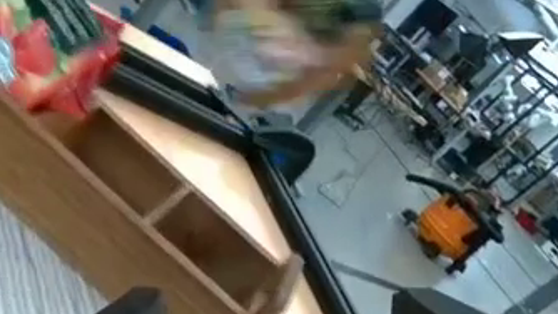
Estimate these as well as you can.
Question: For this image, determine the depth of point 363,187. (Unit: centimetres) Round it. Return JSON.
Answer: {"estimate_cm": 396}

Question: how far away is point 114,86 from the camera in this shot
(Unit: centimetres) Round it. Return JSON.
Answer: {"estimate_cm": 47}

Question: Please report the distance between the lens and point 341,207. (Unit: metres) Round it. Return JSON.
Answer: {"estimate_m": 3.36}

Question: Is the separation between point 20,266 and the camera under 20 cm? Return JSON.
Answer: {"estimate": false}

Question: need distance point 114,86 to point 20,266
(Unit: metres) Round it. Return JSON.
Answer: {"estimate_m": 0.24}

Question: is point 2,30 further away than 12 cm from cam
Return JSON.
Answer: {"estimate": true}

